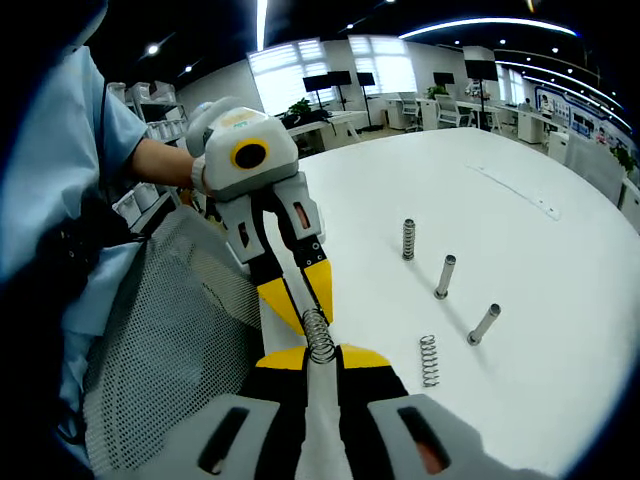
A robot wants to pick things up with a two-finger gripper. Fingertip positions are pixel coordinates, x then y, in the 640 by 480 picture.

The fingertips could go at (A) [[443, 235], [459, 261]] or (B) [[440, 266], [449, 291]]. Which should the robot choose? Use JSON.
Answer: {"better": "B", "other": "misses"}

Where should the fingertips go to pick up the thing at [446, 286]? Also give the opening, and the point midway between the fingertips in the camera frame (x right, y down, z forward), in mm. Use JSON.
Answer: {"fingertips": [[440, 267], [451, 289]], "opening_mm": 33, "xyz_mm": [134, 34, 202]}

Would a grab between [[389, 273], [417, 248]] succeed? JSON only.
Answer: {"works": false, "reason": "finger_hits_object"}

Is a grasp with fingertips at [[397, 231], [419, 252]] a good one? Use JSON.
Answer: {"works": true}

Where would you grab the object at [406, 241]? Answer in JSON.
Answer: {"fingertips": [[395, 240], [422, 241]]}

